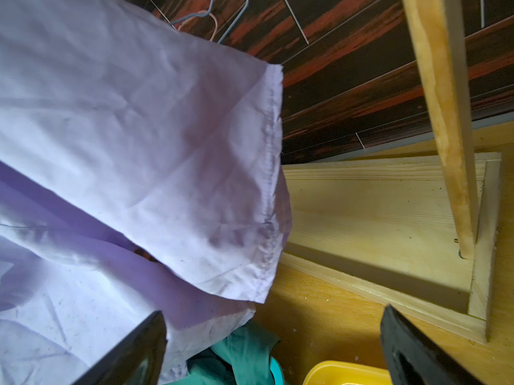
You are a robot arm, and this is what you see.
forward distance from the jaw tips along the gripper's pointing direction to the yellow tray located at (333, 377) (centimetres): 10.9
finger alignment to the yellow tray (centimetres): right: 9.0, down: 26.6
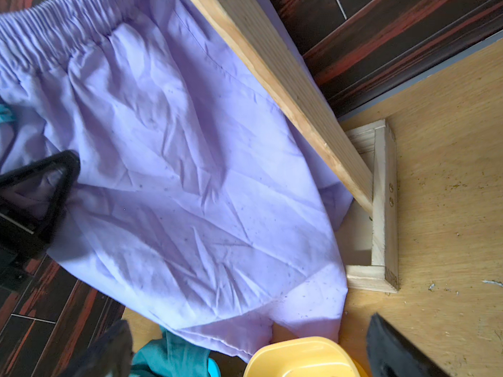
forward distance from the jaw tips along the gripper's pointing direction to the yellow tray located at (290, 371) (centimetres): 13.9
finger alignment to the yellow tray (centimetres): right: 6.5, down: 27.5
